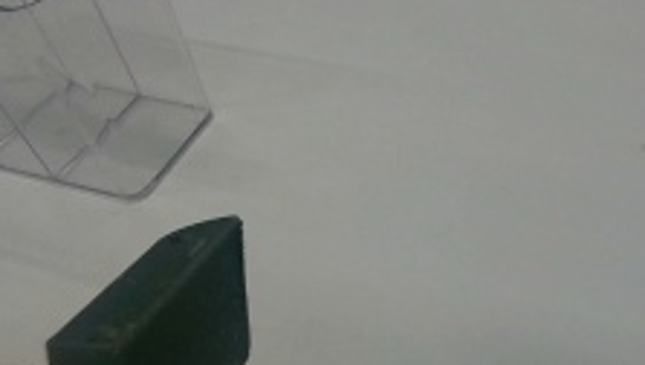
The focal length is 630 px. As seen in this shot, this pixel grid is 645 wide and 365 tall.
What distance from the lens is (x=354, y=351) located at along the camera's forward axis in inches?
7.82

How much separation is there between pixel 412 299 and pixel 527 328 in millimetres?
39

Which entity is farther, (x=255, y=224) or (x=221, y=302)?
(x=255, y=224)

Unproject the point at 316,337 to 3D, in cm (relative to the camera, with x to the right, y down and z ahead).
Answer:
(-0.1, 5.0, 20.5)

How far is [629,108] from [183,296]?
0.750 ft

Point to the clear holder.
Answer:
(15, 27)

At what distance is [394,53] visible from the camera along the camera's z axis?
30.3cm

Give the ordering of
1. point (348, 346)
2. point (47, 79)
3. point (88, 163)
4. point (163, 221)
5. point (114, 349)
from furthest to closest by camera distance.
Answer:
point (88, 163), point (163, 221), point (47, 79), point (348, 346), point (114, 349)

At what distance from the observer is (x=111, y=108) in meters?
0.253

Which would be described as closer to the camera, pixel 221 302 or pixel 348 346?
pixel 221 302

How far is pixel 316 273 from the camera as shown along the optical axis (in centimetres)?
22.2

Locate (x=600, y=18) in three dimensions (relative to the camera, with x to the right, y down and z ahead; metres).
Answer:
(0.135, -0.080, 0.293)

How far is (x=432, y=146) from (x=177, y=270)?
7.42 inches

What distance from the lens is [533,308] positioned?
7.69 inches

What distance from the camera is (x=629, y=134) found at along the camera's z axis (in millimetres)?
239

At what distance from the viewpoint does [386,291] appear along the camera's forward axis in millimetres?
211

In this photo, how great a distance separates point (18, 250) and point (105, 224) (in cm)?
3.2

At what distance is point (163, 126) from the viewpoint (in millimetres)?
295
